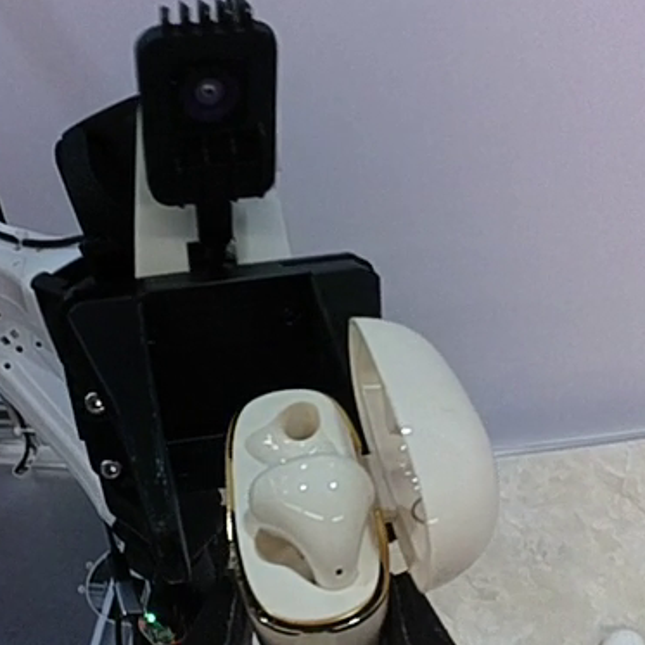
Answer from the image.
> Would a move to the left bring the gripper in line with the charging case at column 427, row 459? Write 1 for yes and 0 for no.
0
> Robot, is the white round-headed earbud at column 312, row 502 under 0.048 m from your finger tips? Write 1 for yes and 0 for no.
1
